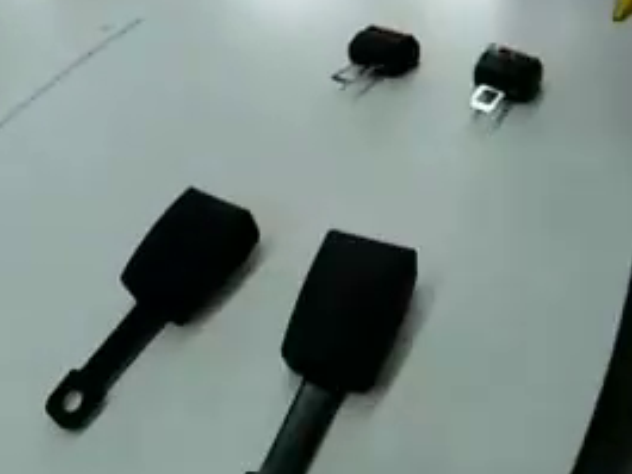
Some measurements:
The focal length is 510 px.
Is the spot at (94, 32) less than 100 cm from the camera?
(A) No
(B) Yes
B

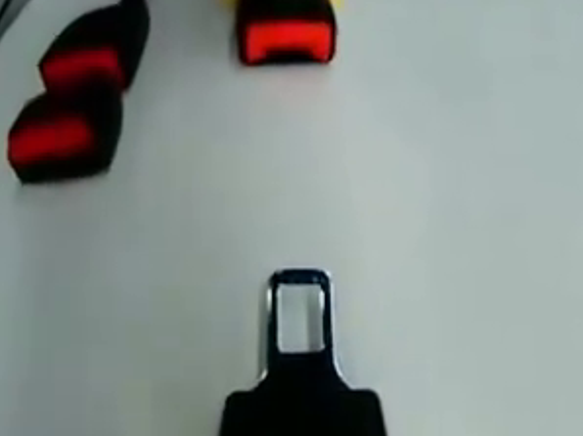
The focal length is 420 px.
Is the spot at (288, 292) less than 30 cm from the camera?
(A) No
(B) Yes
B

